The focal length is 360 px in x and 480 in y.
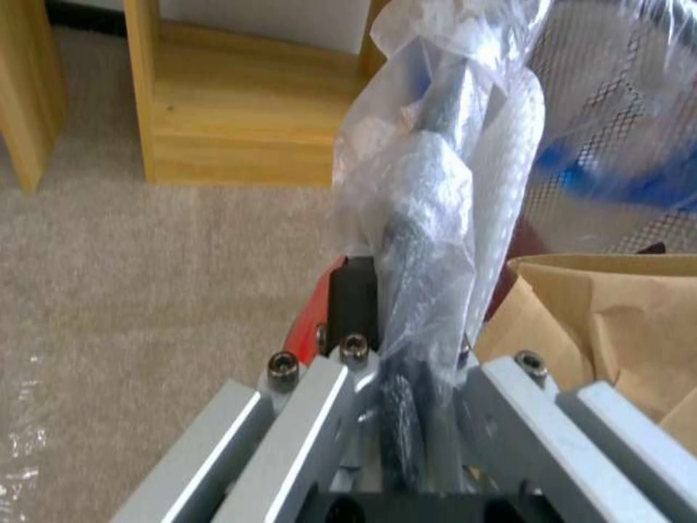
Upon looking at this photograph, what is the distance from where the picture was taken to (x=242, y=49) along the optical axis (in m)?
0.907

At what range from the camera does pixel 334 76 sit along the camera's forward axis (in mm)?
947

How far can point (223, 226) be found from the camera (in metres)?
0.679

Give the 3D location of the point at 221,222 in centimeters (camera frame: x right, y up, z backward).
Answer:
(-24.3, 5.4, -68.2)

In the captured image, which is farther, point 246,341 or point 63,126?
point 63,126

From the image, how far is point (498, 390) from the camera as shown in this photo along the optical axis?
83 millimetres

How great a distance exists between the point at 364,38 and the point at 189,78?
0.553m

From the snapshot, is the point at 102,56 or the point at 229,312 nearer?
the point at 229,312

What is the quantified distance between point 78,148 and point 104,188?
10.7 cm

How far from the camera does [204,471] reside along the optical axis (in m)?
0.069

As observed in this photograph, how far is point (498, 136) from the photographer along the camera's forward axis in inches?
5.06

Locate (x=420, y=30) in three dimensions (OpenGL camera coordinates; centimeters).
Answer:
(2.7, 6.5, -13.3)

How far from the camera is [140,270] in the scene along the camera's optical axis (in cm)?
58.4

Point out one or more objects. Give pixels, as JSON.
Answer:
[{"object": "tan bag", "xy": [617, 319]}]

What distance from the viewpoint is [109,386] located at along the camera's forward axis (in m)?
0.478

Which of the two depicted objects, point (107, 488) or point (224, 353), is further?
point (224, 353)

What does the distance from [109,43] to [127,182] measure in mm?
436
